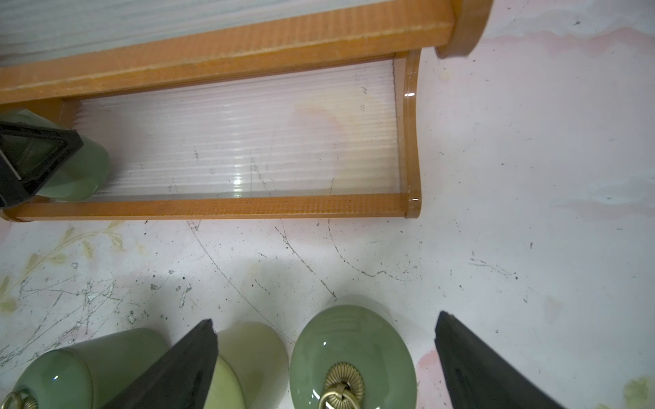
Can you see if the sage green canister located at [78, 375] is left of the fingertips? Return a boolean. True
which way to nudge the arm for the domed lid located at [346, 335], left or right right
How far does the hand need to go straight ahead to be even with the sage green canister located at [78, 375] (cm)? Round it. 3
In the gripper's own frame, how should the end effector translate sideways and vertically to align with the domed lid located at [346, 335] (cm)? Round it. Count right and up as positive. [1, -5]
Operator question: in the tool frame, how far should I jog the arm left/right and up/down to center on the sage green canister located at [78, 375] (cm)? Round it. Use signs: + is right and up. [-18, -9]
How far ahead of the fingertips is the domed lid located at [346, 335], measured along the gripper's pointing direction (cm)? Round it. 3
